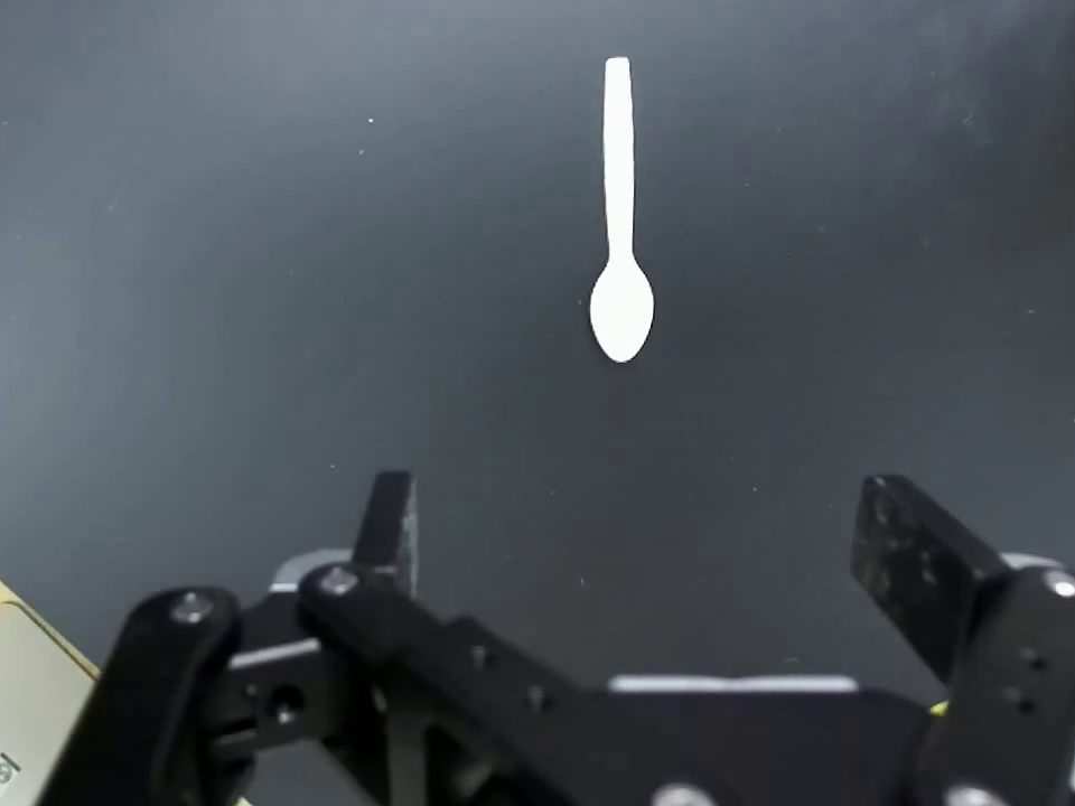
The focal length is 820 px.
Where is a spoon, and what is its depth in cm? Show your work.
Location: (624, 289)
Endpoints: (622, 57), (622, 362)
Size in pixels = 362 − 57 = 305 px
True size ≈ 14.8 cm
Depth = focal length × true size ÷ size in pixels = 820 × 14.8 ÷ 305 = 39.8 cm
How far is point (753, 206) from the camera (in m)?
0.405
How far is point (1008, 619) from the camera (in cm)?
10.2
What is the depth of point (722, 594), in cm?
48.7
